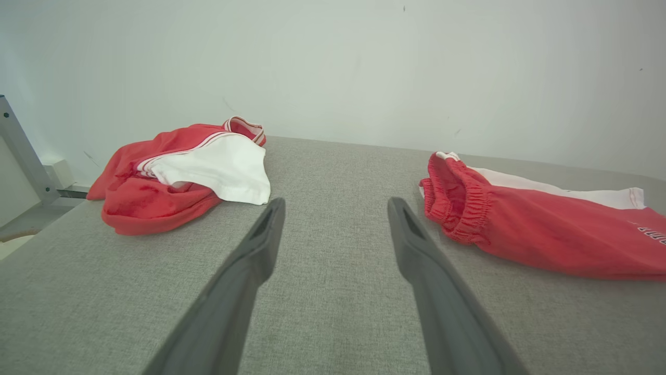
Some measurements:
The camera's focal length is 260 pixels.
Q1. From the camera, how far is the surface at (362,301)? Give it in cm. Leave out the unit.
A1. 20.8

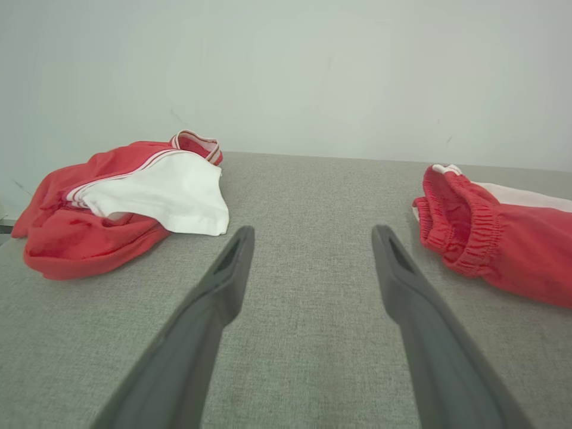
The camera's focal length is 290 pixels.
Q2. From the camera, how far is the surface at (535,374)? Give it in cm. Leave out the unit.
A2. 16.8

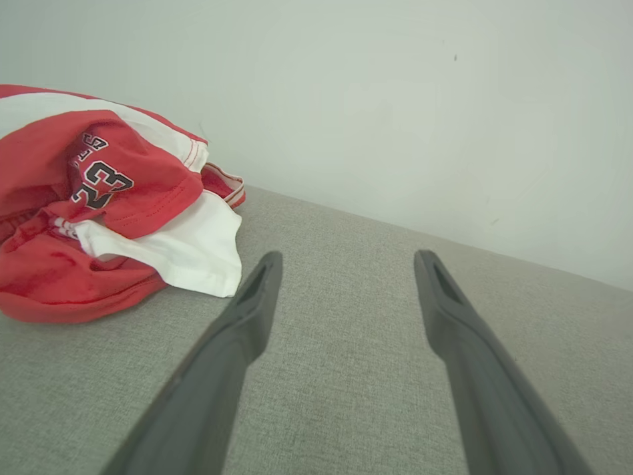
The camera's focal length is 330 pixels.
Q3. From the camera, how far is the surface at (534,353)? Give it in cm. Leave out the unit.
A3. 27.6

